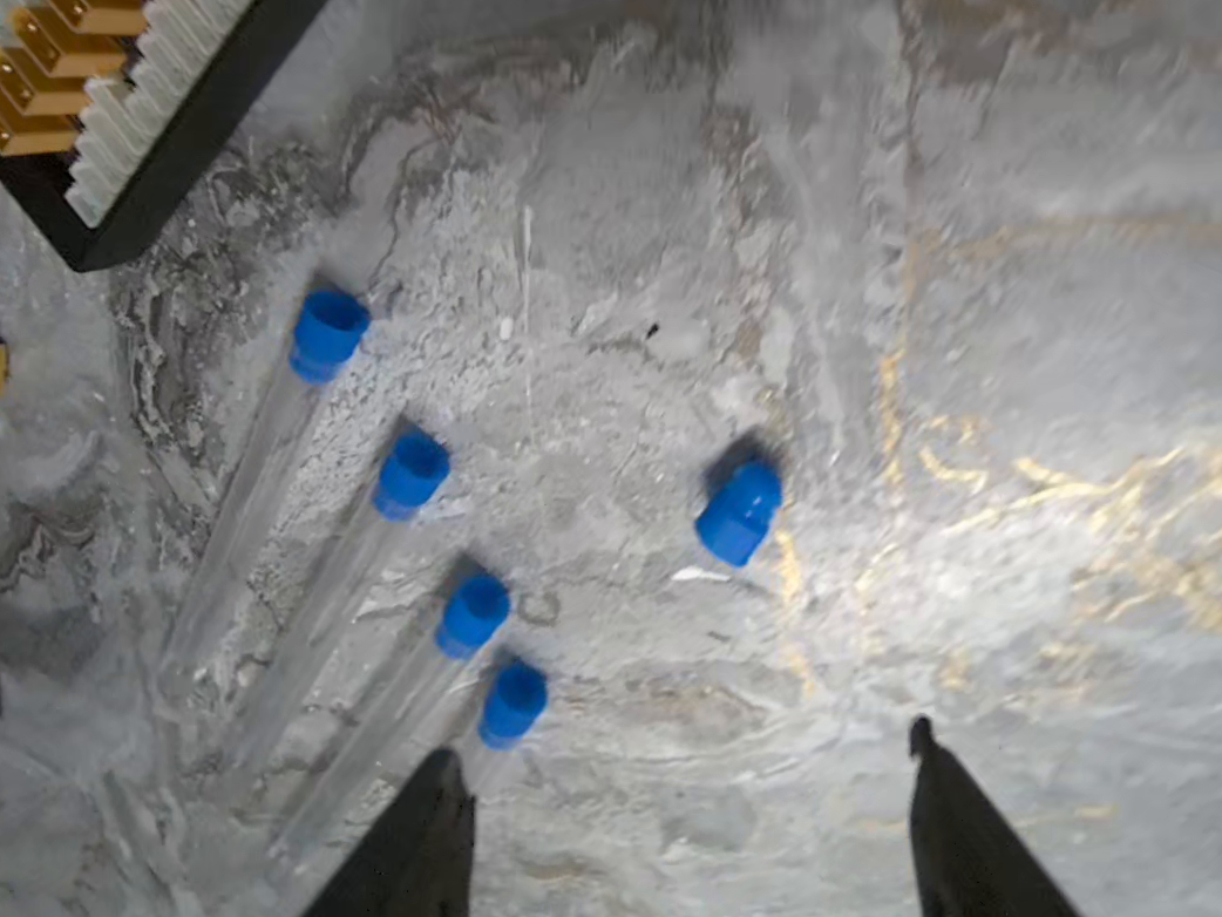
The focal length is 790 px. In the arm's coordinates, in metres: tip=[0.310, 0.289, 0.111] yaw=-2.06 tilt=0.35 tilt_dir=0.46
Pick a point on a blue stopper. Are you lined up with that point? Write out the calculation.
Blue stopper: at (740, 514)
Going straight down, the gripper lands at: (829, 464)
Gap right in the picture ≈ -0.019 m
Gap up in the picture ≈ -0.010 m
Picture right, in the arm's axes = (cos(yaw), sin(yaw)) = (cos(-2.06), sin(-2.06)) = (-0.470, -0.883)
Picture up, in the arm's axes = (-sin(yaw), cos(yaw)) = (0.883, -0.470)
Move = gap right × picture right + gap up × picture up = -0.019 × (-0.470, -0.883) + (-0.010) × (0.883, -0.470) = (0.000, 0.021) m
Target = tip + move = (0.310, 0.289) + (0.000, 0.021) = (0.310, 0.310) m
Distance to move = √(0.000² + 0.021²) = 0.021 m
Lined up (within 0.02 m)? 0.021 ≥ 0.02, so no
